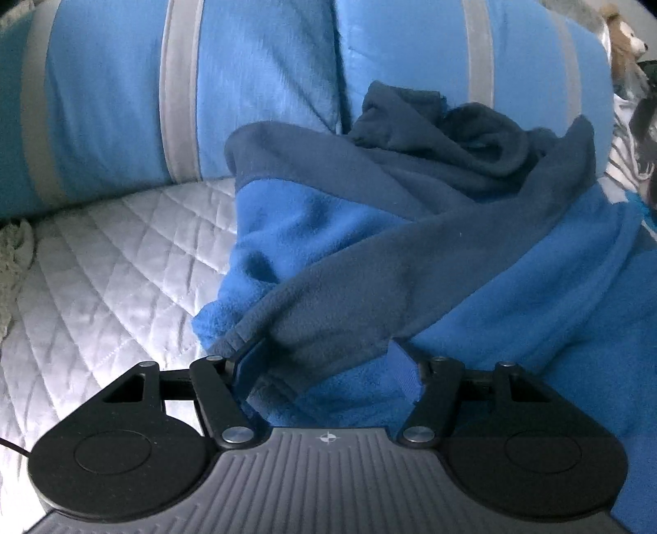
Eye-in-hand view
Input: between the point at (272, 108) and the point at (232, 185) which is further from camera
Reply in plain English.
Output: Of the pair the point at (272, 108) and the point at (232, 185), the one farther out is the point at (232, 185).
Input: Give an estimate of the distance between the point at (406, 206) and the point at (232, 185). (Unit: inches) Reply in plain English.
Output: Going straight from the point at (406, 206) to the point at (232, 185) covers 8.3 inches.
Input: How do the point at (322, 435) and the point at (406, 206) compare, which is closer to the camera? Reply in plain English.
Output: Of the point at (322, 435) and the point at (406, 206), the shallower in depth is the point at (322, 435).
